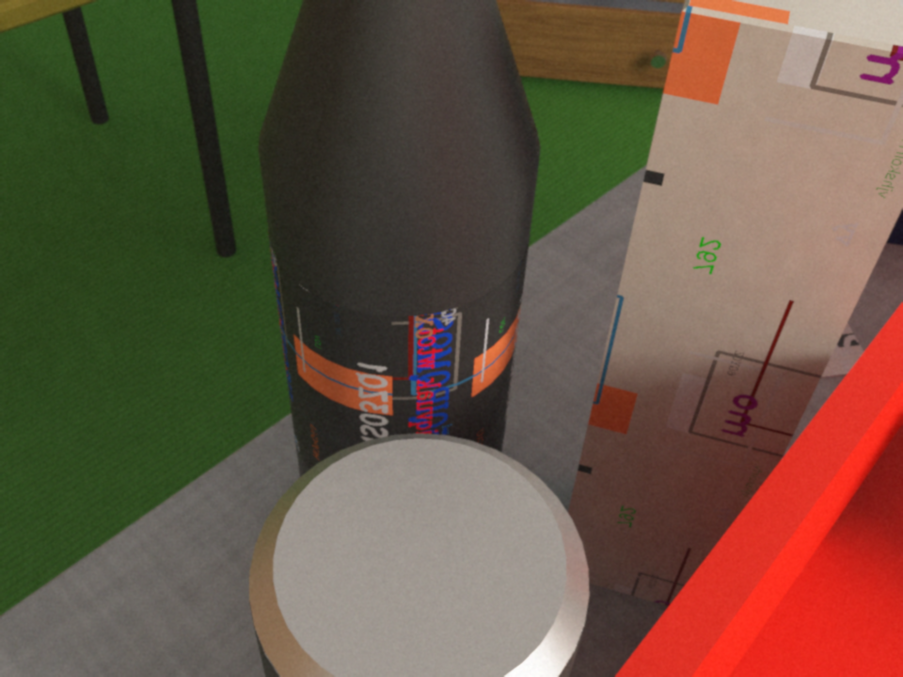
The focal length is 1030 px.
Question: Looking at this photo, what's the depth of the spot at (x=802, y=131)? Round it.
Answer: 7 inches

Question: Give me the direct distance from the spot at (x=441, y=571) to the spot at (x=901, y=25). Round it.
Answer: 4 inches

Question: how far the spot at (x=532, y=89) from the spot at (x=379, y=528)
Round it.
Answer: 65 inches

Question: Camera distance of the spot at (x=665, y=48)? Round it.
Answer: 66 inches

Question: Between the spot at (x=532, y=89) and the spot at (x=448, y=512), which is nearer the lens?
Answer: The spot at (x=448, y=512)

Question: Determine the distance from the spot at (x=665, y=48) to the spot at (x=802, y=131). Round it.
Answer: 62 inches

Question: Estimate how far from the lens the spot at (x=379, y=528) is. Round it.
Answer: 6 inches

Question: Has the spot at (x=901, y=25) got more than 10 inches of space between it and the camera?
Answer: No

